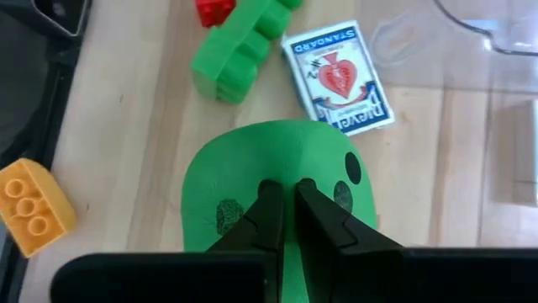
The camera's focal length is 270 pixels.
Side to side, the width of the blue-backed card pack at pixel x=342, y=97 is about 6.6 centimeters.
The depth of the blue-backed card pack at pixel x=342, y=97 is 22.3 centimeters.
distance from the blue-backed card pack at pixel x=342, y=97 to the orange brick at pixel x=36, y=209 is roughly 24.9 centimeters
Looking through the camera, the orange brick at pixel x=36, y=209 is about 19.8 centimeters away.
